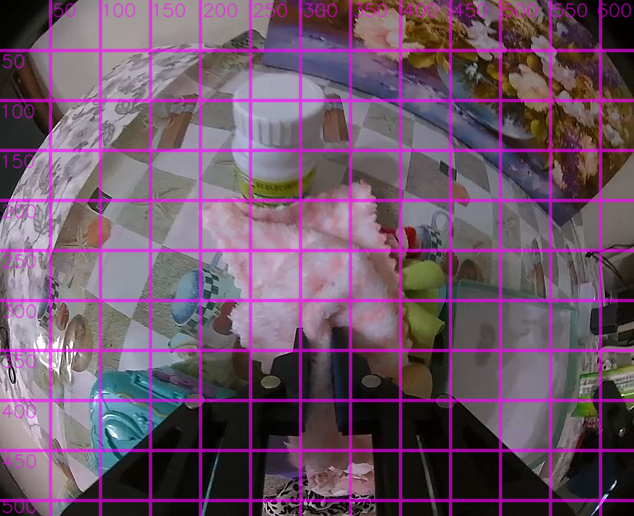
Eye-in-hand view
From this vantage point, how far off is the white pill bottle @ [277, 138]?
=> 10.9 cm
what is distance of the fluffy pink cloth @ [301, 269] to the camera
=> 12.9 cm
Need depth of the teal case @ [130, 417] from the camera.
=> 6.9 cm
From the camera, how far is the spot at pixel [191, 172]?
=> 19.2 cm
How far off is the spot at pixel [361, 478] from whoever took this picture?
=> 10.7 cm
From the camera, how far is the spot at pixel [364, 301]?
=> 12.0 cm
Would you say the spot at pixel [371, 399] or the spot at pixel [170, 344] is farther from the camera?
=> the spot at pixel [170, 344]
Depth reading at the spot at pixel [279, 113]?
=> 9.8 cm
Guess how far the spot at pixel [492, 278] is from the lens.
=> 21.4 cm
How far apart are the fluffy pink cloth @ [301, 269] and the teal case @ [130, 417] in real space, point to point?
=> 11.4 cm
